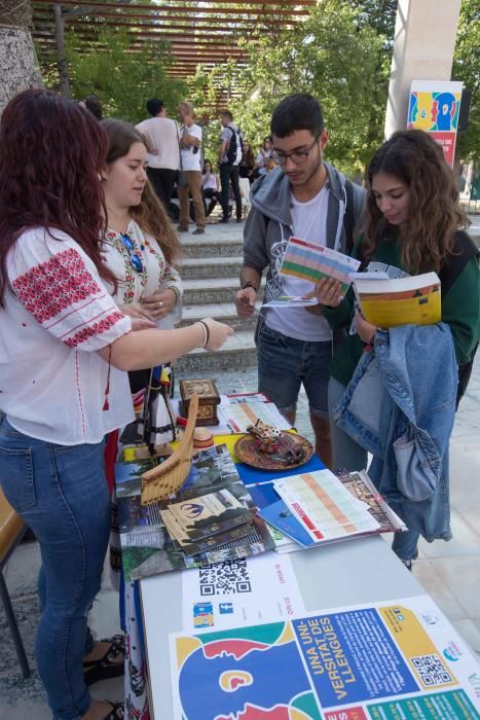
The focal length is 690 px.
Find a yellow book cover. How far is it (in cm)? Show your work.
Pixel: (400, 300)
Edge pixels: (357, 299), (440, 300)
Size in the image = √((440 − 357)² + (300 − 299)²) = 83 px
Real size ≈ 22.9 cm
Depth = focal length × real size / size in the image = 690 × 22.9 / 83 = 190.4 cm
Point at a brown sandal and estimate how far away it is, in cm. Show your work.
Pixel: (106, 662)
Edge pixels: (90, 684), (123, 636)
Size in the image = √((123 − 90)² + (684 − 636)²) = 58 px
Real size ≈ 19.0 cm
Depth = focal length × real size / size in the image = 690 × 19.0 / 58 = 226.0 cm
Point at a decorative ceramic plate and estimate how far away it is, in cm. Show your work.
Pixel: (278, 457)
Edge pixels: (235, 453), (312, 452)
Size in the image = √((312 − 235)² + (453 − 452)²) = 77 px
Real size ≈ 22.8 cm
Depth = focal length × real size / size in the image = 690 × 22.8 / 77 = 204.3 cm
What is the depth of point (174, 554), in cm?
162.0
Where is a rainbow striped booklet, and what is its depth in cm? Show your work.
Pixel: (317, 262)
Edge pixels: (284, 255), (356, 272)
Size in the image = √((356 − 284)² + (272 − 255)²) = 74 px
Real size ≈ 23.4 cm
Depth = focal length × real size / size in the image = 690 × 23.4 / 74 = 218.2 cm
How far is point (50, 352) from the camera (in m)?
1.616
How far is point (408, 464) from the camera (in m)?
1.969
